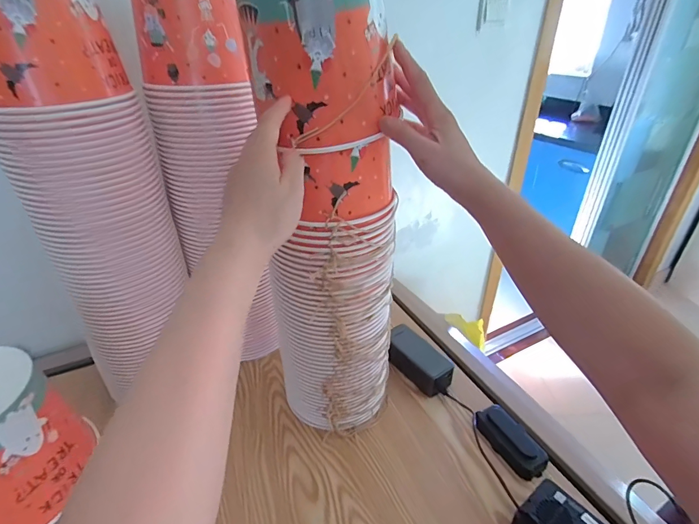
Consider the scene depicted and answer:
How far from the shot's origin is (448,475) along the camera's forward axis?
1.739 feet

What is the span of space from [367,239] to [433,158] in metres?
0.112

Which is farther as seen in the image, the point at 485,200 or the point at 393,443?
the point at 393,443

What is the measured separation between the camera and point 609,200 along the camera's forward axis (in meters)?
1.740

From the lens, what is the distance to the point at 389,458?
553mm

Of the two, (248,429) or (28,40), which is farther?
(248,429)

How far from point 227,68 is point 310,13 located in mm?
216

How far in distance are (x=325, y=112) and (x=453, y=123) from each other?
120 mm

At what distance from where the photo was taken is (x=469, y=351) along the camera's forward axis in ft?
2.403

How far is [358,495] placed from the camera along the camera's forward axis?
1.661ft

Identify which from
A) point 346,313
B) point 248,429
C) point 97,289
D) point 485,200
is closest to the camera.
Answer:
point 485,200

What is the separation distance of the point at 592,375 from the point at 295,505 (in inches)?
15.46

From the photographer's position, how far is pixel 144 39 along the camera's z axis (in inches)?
18.39

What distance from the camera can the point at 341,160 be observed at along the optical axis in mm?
376

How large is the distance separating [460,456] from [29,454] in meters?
0.500

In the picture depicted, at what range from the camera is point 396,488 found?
0.517 m

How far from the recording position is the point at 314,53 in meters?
0.321

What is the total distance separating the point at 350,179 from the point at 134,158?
0.310 m

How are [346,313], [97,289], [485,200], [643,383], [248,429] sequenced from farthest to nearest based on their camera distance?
[248,429] > [97,289] > [346,313] > [485,200] > [643,383]

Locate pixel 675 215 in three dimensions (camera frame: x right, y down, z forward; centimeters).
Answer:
(165.4, -23.4, 195.9)

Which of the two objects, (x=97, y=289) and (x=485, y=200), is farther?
(x=97, y=289)

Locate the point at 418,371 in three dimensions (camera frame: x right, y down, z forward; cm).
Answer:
(11.2, 17.7, 62.7)

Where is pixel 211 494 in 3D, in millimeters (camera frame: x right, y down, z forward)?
(-77, 129, 215)
